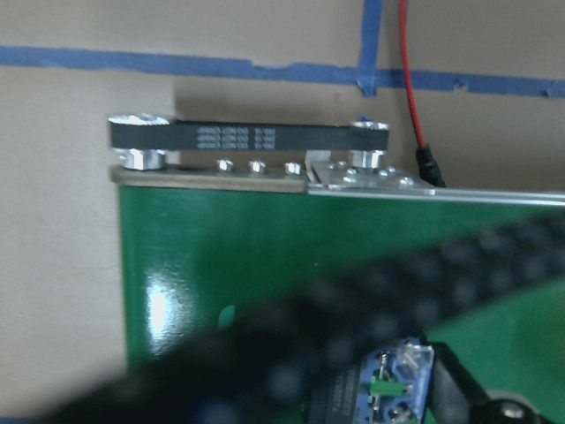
camera distance difference the spot at pixel (342, 114) vs the spot at pixel (294, 301): 84 mm.
direct distance the spot at pixel (358, 125)–the spot at pixel (410, 200): 46 mm.
the spot at pixel (342, 247) → the spot at pixel (484, 383) length: 102 mm.
the spot at pixel (342, 247) z distance from camera: 172 mm.
